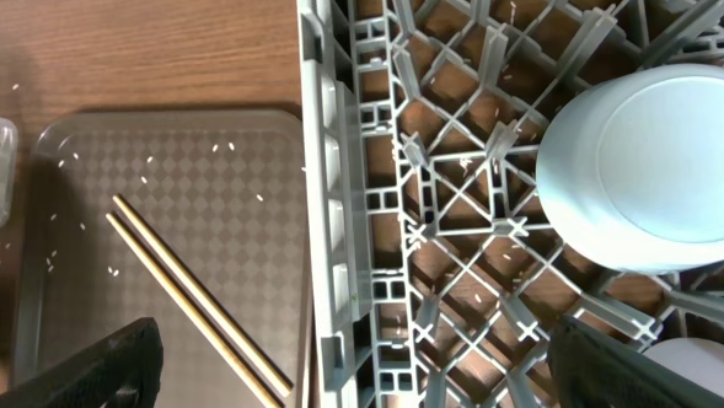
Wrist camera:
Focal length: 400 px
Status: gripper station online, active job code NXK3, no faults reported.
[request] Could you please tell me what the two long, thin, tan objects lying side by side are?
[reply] They are a pair of chopsticks.
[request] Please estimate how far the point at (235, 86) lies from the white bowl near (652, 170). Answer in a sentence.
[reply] As the crow flies, the point at (235, 86) to the white bowl near (652, 170) is 31.3 cm.
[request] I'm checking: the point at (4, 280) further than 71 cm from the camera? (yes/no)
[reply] No.
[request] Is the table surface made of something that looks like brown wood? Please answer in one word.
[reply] Yes
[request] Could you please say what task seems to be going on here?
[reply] The robot seems to be sorting or putting away tableware using a dish rack and a tray.
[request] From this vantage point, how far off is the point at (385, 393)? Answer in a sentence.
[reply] The point at (385, 393) appears at a camera distance of 29.3 cm.
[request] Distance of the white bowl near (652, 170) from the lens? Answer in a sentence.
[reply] Measured from the camera, the white bowl near (652, 170) is 19.2 cm away.
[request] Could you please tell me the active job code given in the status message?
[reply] The active job code is NXK3.
